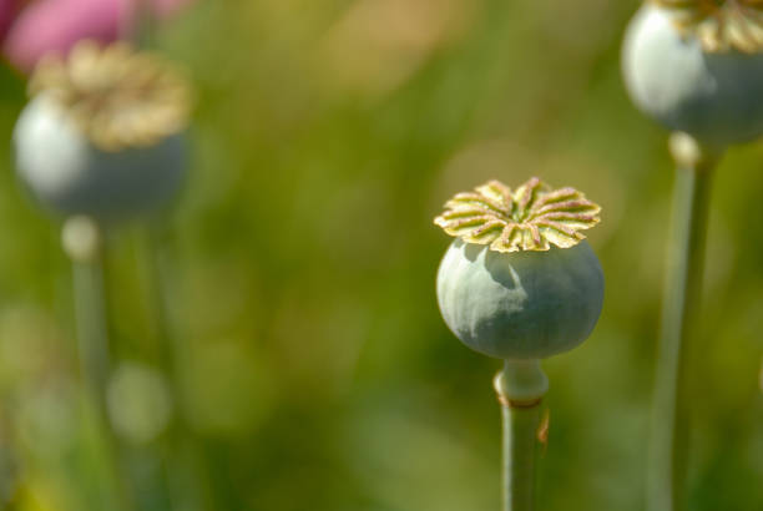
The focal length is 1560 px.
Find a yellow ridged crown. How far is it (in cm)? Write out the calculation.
Position in the image: (116, 94)
Edge pixels: (35, 70), (187, 115)
Size in the image = sqrt((187 - 35)^2 + (115 - 70)^2) = 159 px
Actual size ≈ 3.2 cm
Distance = focal length * actual size / size in the image = 1560 * 3.2 / 159 = 31.4 cm
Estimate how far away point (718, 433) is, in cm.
39.5
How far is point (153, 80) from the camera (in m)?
0.324
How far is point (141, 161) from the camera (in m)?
0.305
